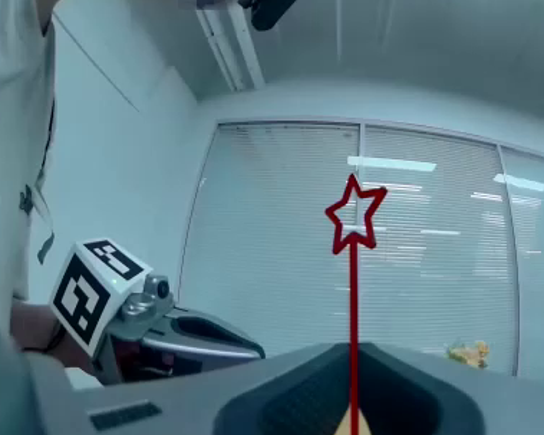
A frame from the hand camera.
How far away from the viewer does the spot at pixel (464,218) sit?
37.5 inches
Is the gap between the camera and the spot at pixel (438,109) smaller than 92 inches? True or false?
true
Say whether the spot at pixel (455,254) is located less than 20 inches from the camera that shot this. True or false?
false
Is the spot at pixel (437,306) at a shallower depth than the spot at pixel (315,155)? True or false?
true
